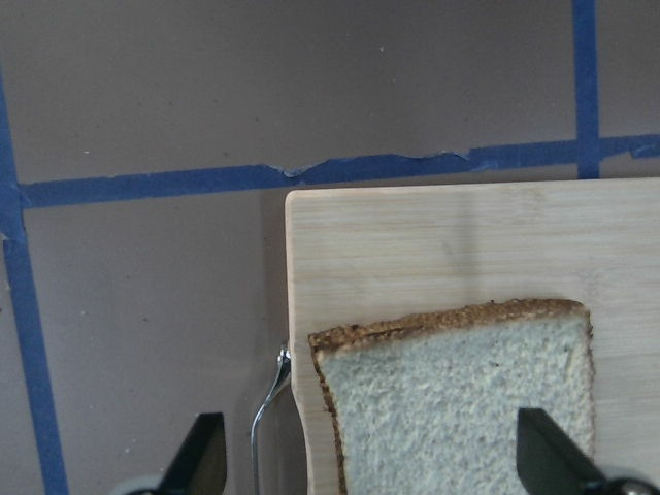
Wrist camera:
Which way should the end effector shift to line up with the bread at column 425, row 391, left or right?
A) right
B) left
A
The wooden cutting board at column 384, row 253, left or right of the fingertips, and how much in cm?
0.9 cm right
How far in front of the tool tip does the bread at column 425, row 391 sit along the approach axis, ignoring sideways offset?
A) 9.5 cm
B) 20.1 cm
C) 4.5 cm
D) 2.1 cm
D
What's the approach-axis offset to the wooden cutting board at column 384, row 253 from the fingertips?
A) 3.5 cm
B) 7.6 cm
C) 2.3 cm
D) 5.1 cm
A
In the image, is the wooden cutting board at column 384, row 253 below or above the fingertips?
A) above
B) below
A
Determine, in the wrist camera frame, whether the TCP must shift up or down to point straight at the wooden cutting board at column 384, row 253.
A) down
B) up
B
